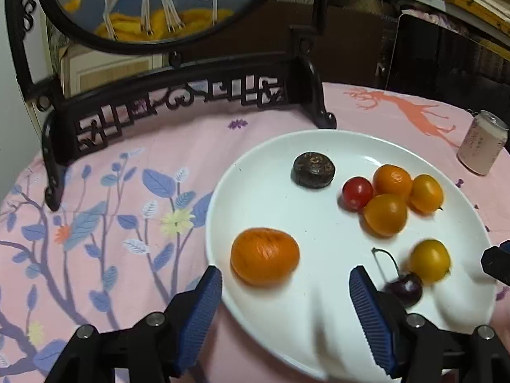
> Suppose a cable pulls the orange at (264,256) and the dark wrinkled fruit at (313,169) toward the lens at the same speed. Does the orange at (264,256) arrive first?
yes
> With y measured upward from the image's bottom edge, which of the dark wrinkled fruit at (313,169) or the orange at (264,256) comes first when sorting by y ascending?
the orange
